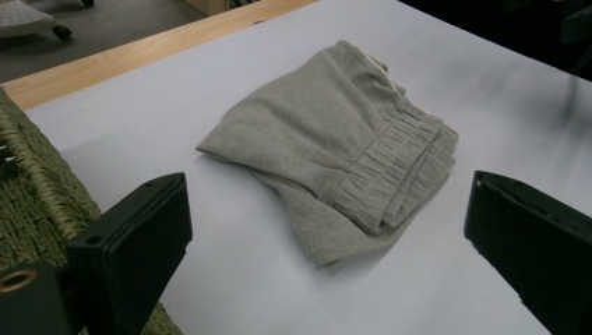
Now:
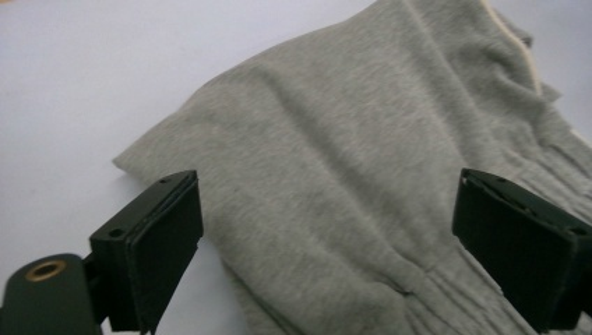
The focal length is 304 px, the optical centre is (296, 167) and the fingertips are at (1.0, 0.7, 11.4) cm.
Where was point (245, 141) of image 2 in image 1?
[260, 130]
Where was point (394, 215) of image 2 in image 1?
[336, 146]
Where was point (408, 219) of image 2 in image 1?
[342, 146]
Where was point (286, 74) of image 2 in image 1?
[272, 98]
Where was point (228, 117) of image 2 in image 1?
[248, 121]
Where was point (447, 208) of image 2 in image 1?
[358, 139]
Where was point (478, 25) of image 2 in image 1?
[362, 63]
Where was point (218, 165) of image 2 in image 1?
[250, 141]
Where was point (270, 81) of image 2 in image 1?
[264, 103]
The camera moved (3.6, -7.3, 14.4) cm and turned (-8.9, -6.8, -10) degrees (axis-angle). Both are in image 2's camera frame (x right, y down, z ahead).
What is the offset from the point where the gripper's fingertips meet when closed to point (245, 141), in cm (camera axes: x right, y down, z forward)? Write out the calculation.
Match in image 1: (260, 130)
Lens distortion: small
Without the rotation = (260, 130) rotated by (8.9, 6.8, 10) degrees = (307, 79)
Disparity in x = 307 − 245 = 62 px
Pixels from centre = 307 − 296 = 11 px
Depth = (focal length × move right − pixels from centre × move ahead) / disparity = (304 × 3.6 − 11 × 14.4) / 62 = (1094.4 − 158.4) / 62 = 936 / 62 = 15.1 cm
Right of the camera = (x − centre x) × depth / focal length = (245 − 296) × 15.1 / 304 = -2.5 cm
Down from the camera = (y − centre y) × depth / focal length = (141 − 167) × 15.1 / 304 = -1.3 cm
Offset = (right, down, depth) − fingertips = (-2.5, -1.3, 15.1) − (1.0, 0.7, 11.4) = (-3.5, -2.0, 3.7) cm
Between the fingers? no
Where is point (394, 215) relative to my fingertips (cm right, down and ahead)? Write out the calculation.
Match in image 1: (336, 146)
Lens distortion: small
Without the rotation = (336, 146) rotated by (8.9, 6.8, 10) degrees = (382, 108)
Disparity in y = 108 − 215 = -107 px
Pixels from centre = 108 − 167 = -59 px
Depth = (focal length × move down − pixels from centre × move ahead) / disparity = (304 × (-7.3) − (-59) × 14.4) / (-107) = (-2219.2 − (-849.6)) / (-107) = -1369.6 / (-107) = 12.8 cm
Right of the camera = (x − centre x) × depth / focal length = (394 − 296) × 12.8 / 304 = 4.1 cm
Down from the camera = (y − centre y) × depth / focal length = (215 − 167) × 12.8 / 304 = 2.0 cm
Offset = (right, down, depth) − fingertips = (4.1, 2.0, 12.8) − (1.0, 0.7, 11.4) = (3.1, 1.3, 1.4) cm
Between the fingers? maybe
